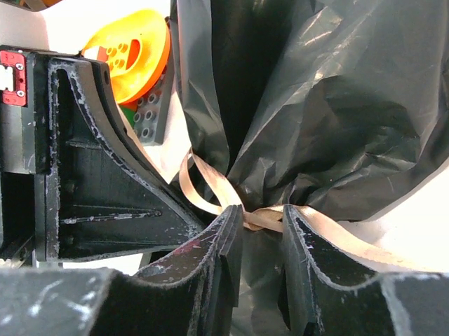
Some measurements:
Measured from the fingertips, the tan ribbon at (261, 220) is 0.7 cm away.
